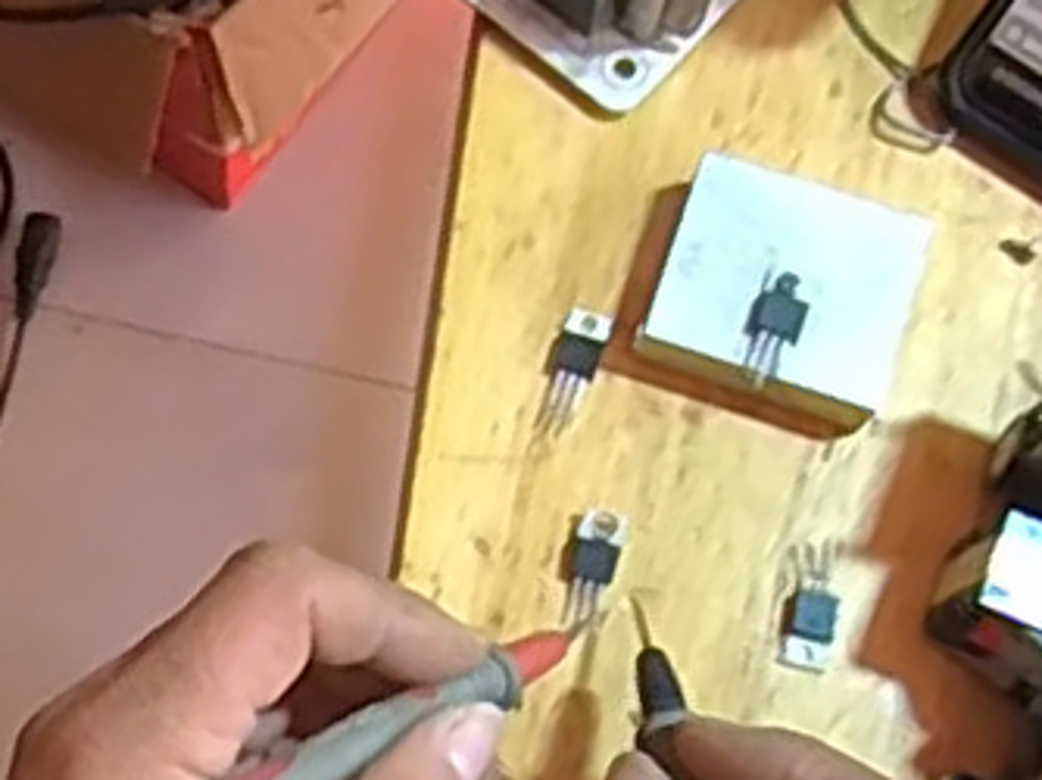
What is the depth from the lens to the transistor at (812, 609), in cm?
39.1
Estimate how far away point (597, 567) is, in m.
0.39
